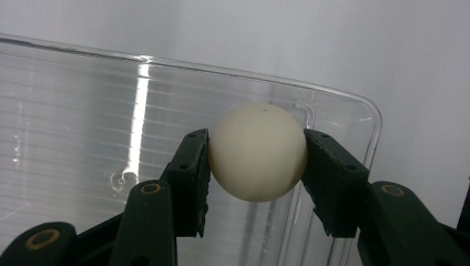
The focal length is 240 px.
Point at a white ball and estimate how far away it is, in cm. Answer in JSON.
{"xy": [256, 141], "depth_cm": 7.6}
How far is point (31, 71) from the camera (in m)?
0.17
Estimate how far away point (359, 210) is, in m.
0.06
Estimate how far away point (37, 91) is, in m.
0.17
